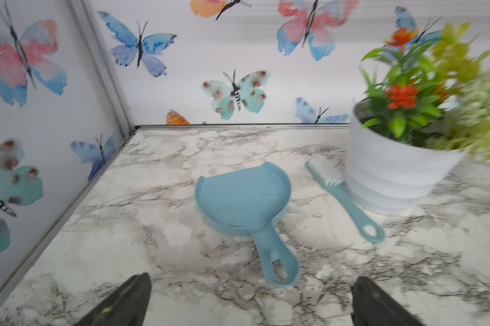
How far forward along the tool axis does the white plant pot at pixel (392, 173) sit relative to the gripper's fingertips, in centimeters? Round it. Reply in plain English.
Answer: Along where the gripper points, the separation between its tips and the white plant pot at pixel (392, 173) is 14 cm.
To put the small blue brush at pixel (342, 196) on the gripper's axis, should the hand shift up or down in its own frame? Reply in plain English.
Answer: In the gripper's frame, the vertical direction toward the small blue brush at pixel (342, 196) is down.
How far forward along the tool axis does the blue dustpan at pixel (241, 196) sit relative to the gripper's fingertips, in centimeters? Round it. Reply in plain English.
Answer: Along where the gripper points, the separation between its tips and the blue dustpan at pixel (241, 196) is 20 cm.
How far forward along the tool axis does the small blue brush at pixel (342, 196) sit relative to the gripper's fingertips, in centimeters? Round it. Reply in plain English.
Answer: Along where the gripper points, the separation between its tips and the small blue brush at pixel (342, 196) is 20 cm.
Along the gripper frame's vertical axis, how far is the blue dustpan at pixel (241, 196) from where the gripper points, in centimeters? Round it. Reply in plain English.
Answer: For the arm to point straight at the blue dustpan at pixel (241, 196), its up/down shift in the tool frame is 9 cm down.
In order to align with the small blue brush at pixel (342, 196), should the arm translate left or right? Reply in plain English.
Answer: To grasp the small blue brush at pixel (342, 196), the jaws have to slide right.
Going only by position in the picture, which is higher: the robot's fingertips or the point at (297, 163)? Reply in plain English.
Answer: The point at (297, 163) is higher in the picture.
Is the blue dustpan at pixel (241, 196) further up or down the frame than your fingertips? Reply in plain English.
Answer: The blue dustpan at pixel (241, 196) is further up in the frame.
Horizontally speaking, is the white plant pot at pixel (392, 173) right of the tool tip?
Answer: Yes.
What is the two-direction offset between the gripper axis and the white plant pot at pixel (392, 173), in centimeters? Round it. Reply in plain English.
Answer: To line the gripper up with the white plant pot at pixel (392, 173) in its own frame, it should move 16 cm right and 3 cm down.
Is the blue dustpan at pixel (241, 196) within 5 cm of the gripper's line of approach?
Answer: No.
